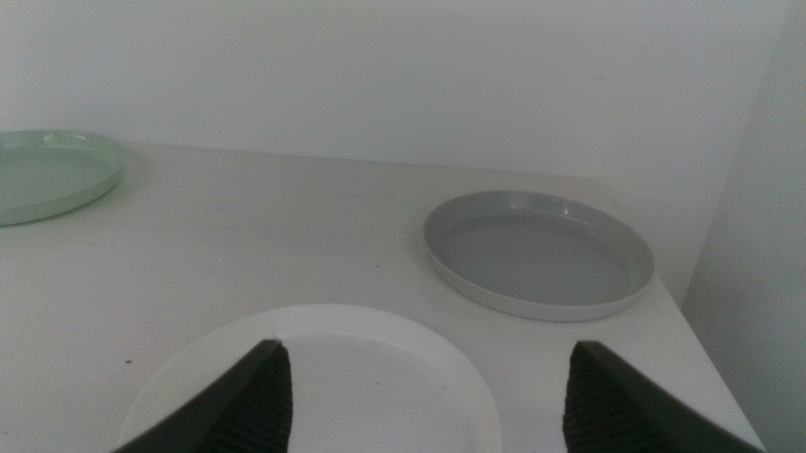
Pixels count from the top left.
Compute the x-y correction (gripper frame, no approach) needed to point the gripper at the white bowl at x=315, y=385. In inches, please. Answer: 2.4 inches to the left and 5.4 inches down
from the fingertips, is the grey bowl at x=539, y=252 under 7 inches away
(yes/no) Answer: No
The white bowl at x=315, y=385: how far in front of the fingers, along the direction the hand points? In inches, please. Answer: 7.3 inches
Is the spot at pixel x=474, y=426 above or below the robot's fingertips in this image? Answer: Below
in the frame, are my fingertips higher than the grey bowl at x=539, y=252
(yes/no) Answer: No
